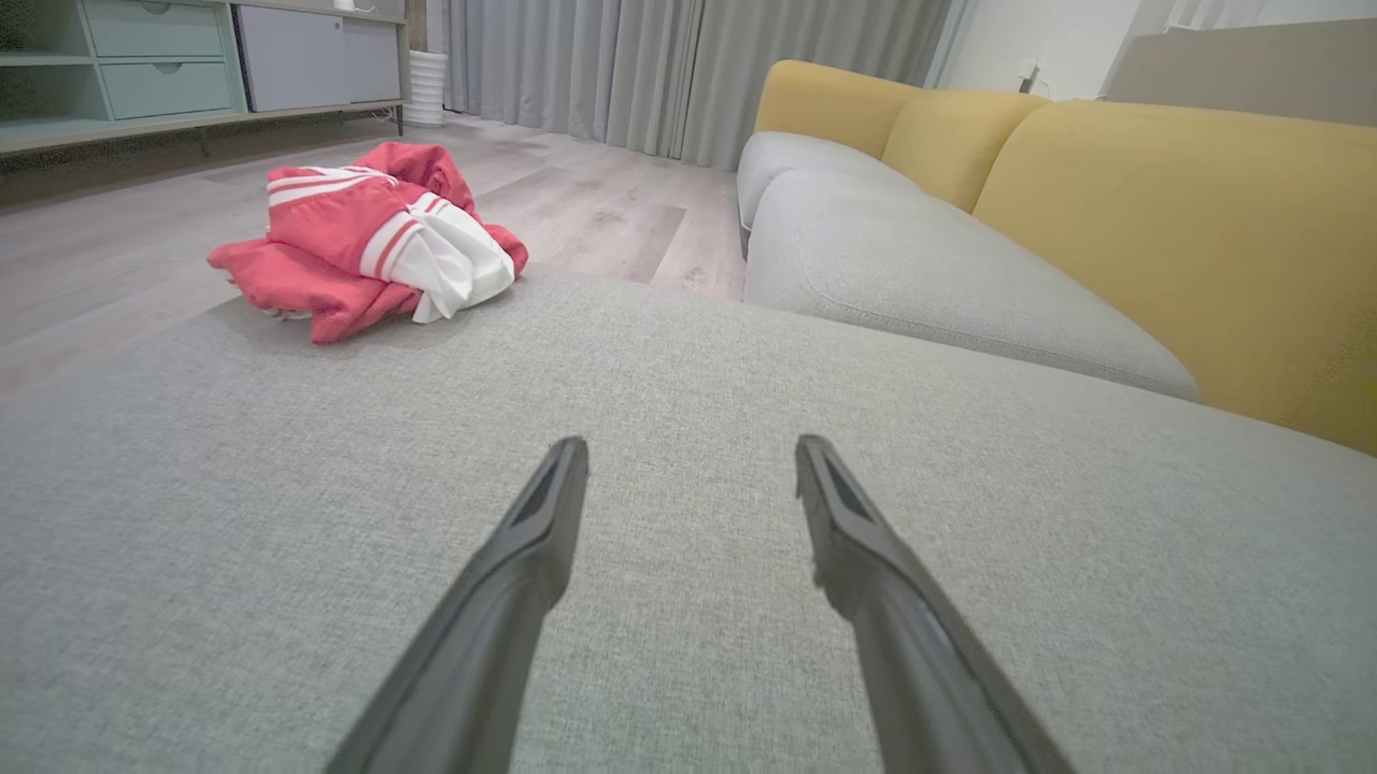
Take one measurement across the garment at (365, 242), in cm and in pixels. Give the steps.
Real size ≈ 14.7 cm
Endpoints: (231, 276), (476, 215)
Apparent size = √((476 − 231)² + (276 − 215)²) = 252 px
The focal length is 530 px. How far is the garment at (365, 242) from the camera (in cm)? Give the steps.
Distance from the camera = focal length × real size ÷ apparent size = 530 × 14.7 ÷ 252 = 30.9 cm
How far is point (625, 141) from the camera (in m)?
3.437
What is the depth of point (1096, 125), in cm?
108.1
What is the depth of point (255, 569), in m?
0.174
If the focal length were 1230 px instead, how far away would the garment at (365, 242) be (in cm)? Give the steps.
Distance from the camera = focal length × real size ÷ apparent size = 1230 × 14.7 ÷ 252 = 71.8 cm
